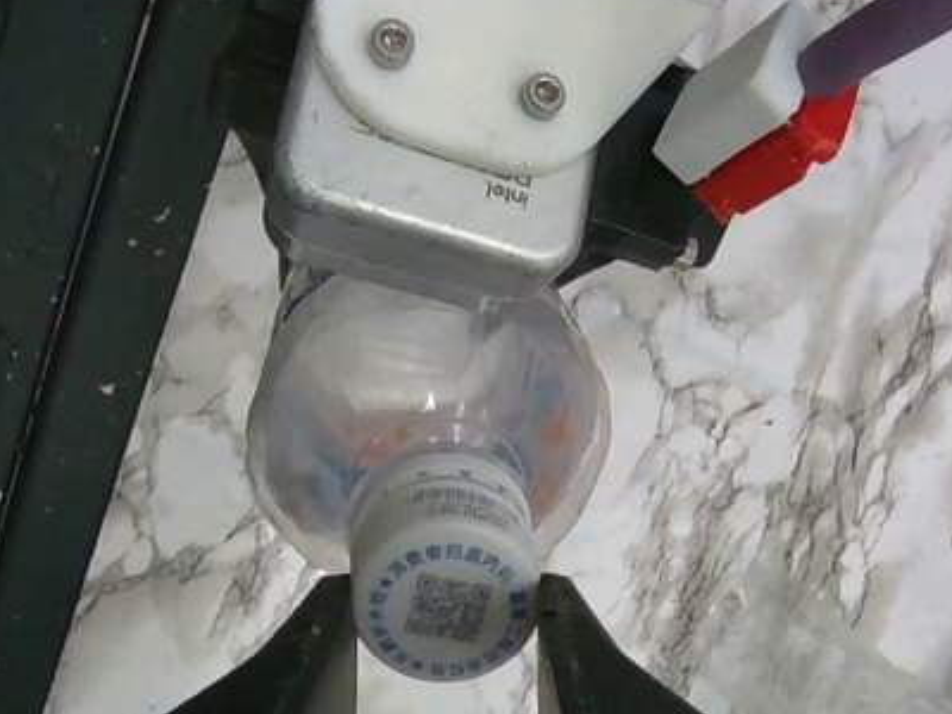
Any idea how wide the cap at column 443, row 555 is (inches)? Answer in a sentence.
My estimate is 1.0 inches.

